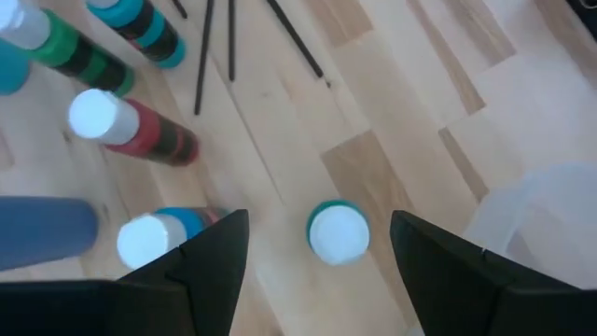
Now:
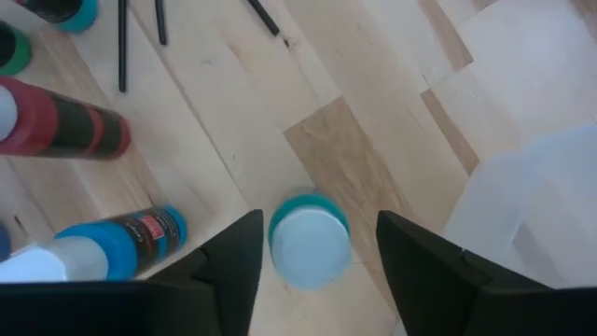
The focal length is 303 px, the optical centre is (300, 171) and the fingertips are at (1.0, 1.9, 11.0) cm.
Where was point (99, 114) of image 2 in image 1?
[181, 130]
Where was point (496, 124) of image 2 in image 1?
[504, 160]
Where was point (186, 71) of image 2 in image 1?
[246, 101]
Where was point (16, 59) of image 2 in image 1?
[123, 85]
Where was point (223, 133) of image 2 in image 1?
[271, 152]
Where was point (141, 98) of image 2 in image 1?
[209, 120]
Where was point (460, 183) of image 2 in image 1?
[470, 208]
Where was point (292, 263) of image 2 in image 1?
[323, 245]
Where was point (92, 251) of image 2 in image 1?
[180, 226]
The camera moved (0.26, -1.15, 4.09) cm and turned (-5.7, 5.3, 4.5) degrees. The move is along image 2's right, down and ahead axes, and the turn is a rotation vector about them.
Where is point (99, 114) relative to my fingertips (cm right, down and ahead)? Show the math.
Match in image 1: (181, 130)
Lens distortion: small
Corrected for the turn = (181, 130) rotated by (5.7, -5.3, -4.5) degrees = (141, 108)
Shift in x = 141 − 99 = 42 px
Pixels from centre = 141 − 300 = -159 px
Depth = (focal length × move right − pixels from centre × move ahead) / shift = (303 × 0.26 − (-159) × 4.09) / 42 = (78.78 − (-650.31)) / 42 = 729.09 / 42 = 17.4 cm
Right of the camera ≈ -11.7 cm
Down from the camera ≈ -3.3 cm
From the fingertips = (right, down, depth) − fingertips = (-11.7, -3.3, 17.4) − (1.0, 1.9, 11.0) = (-12.7, -5.2, 6.4) cm
Would closing now pinch that exact spot? no
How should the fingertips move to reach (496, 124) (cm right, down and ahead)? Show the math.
Match in image 1: (504, 160)
Lens distortion: small
Corrected for the turn = (504, 160) rotated by (5.7, -5.3, -4.5) degrees = (465, 117)
Shift in x = 465 − 496 = -31 px
Pixels from centre = 465 − 300 = 165 px
Depth = (focal length × move right − pixels from centre × move ahead) / shift = (303 × 0.26 − 165 × 4.09) / (-31) = (78.78 − 674.85) / (-31) = -596.07 / (-31) = 19.2 cm
Right of the camera ≈ 12.6 cm
Down from the camera ≈ -3.0 cm
From the fingertips = (right, down, depth) − fingertips = (12.6, -3.0, 19.2) − (1.0, 1.9, 11.0) = (11.6, -4.9, 8.2) cm
Would closing now pinch that exact spot? no
